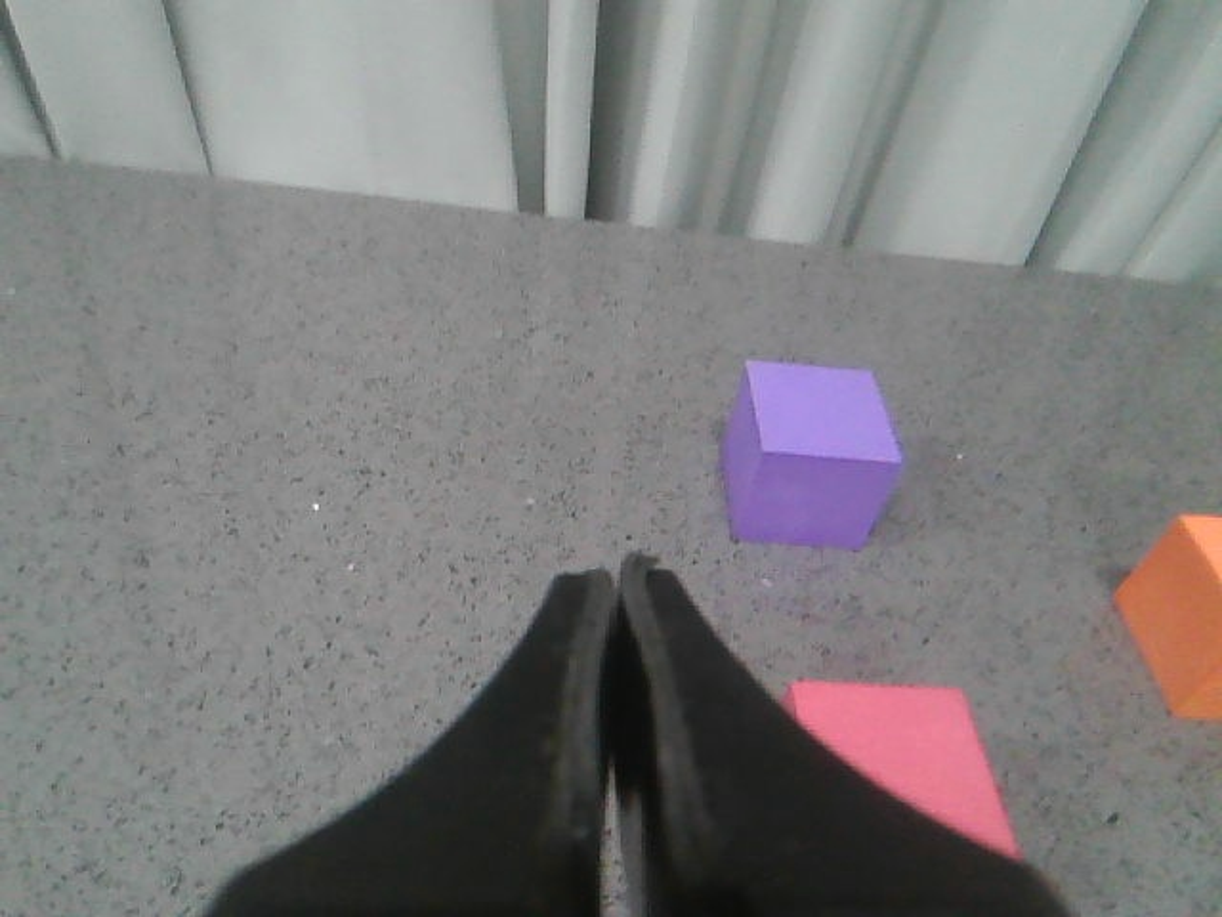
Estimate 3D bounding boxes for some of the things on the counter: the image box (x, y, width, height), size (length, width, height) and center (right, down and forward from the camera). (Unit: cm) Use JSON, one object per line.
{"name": "purple cube", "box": [722, 361, 179, 187], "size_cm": [6.4, 5.9, 6.0], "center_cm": [8.7, 0.1, 43.3]}

